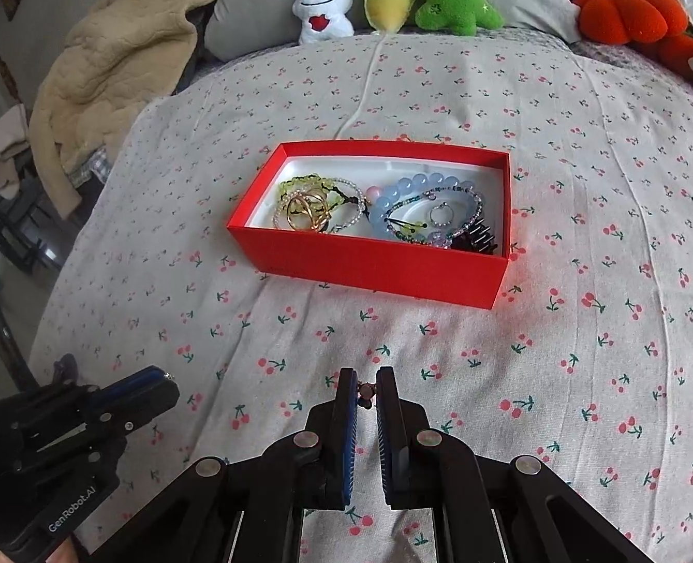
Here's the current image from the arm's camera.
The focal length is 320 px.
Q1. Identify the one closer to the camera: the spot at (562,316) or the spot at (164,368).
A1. the spot at (562,316)

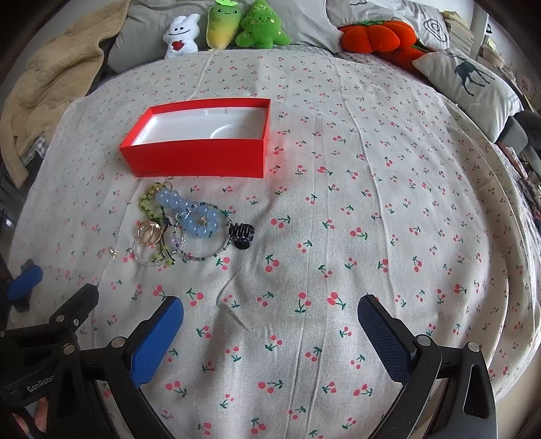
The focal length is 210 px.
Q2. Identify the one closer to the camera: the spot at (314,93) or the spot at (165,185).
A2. the spot at (165,185)

